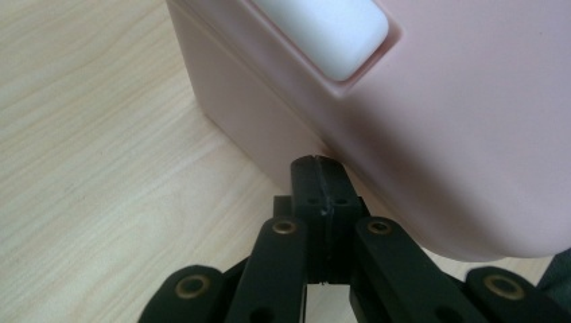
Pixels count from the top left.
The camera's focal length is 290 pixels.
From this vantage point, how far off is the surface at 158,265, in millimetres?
188 mm
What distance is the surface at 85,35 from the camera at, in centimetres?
20.2 cm
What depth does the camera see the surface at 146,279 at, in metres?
0.185 m
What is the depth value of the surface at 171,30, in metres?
0.216 m
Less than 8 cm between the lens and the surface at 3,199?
no
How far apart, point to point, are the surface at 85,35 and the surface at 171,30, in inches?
2.3 in
